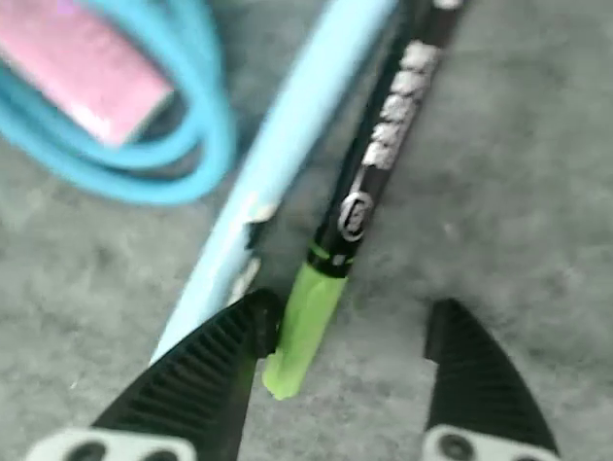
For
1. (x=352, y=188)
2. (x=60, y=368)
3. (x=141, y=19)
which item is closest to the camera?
(x=141, y=19)

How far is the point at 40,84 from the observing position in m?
0.079

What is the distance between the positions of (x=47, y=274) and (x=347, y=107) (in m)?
0.085

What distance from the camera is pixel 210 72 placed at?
0.272ft

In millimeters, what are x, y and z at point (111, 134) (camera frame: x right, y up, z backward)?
(-36, 18, -83)

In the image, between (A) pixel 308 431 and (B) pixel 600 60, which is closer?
(B) pixel 600 60

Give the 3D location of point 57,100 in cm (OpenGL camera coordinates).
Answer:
(-4.5, 2.4, -8.1)

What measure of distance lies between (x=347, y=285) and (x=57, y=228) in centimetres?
7.1

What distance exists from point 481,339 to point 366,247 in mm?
34

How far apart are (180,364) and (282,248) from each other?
3.6cm

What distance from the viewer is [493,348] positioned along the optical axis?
0.098 metres

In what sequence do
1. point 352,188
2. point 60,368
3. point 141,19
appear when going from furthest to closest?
point 60,368, point 352,188, point 141,19

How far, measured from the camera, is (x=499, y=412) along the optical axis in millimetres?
82

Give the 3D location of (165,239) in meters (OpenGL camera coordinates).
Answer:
(-0.034, -0.002, -0.106)

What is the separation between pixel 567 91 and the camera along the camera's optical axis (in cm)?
9.0

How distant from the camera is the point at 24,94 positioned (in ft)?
0.301

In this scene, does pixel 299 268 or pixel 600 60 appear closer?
pixel 600 60

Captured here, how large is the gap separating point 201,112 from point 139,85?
0.039ft

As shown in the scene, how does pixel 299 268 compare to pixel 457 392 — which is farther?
pixel 299 268

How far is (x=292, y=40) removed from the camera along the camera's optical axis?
8.7 cm

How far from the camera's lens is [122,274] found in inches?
4.38

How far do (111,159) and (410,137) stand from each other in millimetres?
65

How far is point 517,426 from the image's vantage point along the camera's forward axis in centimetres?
7.9
